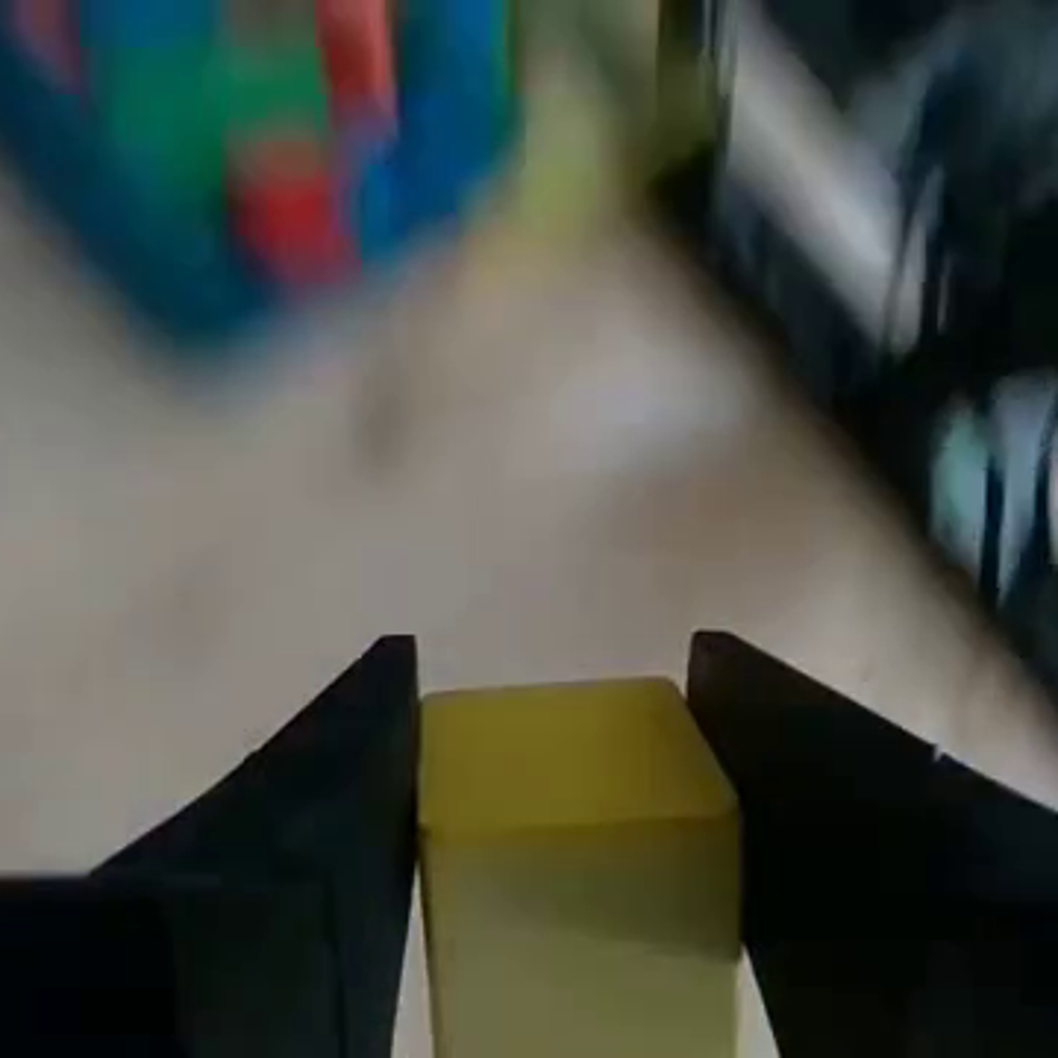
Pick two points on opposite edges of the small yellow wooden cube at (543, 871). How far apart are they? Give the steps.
Actual span ~ 2.9 cm
Opposite edges: (420, 876), (737, 865)
Apparent span = sqrt((737 - 420)**2 + (876 - 865)**2) = 317 px
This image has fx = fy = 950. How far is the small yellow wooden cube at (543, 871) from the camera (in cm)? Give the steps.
Depth = focal length * actual span / apparent span = 950 * 2.9 / 317 = 8.7 cm
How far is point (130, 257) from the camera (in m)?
0.26
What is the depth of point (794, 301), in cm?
42.0
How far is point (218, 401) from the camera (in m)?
0.28
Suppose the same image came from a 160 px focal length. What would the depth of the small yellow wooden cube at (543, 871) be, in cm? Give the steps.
Depth = focal length * actual span / apparent span = 160 * 2.9 / 317 = 1.5 cm
